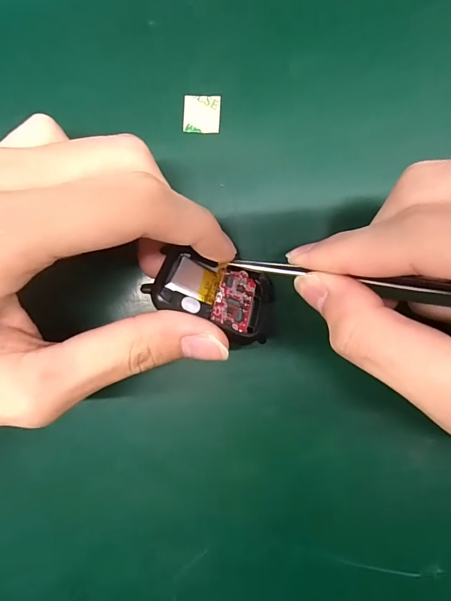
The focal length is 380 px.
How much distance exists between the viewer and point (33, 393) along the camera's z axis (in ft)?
0.384

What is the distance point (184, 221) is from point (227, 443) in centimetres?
10.2

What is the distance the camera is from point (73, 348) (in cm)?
12.4

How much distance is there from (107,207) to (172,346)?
0.162ft

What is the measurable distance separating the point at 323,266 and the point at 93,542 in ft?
0.538

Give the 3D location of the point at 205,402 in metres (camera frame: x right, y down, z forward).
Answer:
(-0.009, 0.046, 0.170)

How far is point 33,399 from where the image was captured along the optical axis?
11.7 centimetres

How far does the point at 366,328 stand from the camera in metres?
0.117

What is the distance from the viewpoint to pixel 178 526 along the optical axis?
17.1 centimetres

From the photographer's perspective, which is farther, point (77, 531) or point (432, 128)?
point (432, 128)

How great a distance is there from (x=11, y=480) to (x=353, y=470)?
0.157 metres

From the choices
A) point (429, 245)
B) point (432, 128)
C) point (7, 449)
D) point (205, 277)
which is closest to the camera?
point (429, 245)

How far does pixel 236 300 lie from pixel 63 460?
4.45 inches

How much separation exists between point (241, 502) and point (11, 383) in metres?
0.112

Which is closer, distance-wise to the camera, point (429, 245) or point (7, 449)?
point (429, 245)

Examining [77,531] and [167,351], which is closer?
[167,351]

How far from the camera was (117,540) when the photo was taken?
17.5 centimetres

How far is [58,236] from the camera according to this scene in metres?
0.104

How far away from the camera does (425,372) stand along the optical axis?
11.0 centimetres

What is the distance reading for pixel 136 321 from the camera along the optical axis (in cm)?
12.6

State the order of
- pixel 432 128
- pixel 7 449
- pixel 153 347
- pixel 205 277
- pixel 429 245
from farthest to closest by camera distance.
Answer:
pixel 432 128, pixel 7 449, pixel 205 277, pixel 153 347, pixel 429 245

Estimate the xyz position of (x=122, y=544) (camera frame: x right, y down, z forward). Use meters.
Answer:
(-0.048, 0.113, 0.175)

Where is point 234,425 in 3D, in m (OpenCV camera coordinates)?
(0.004, 0.056, 0.170)
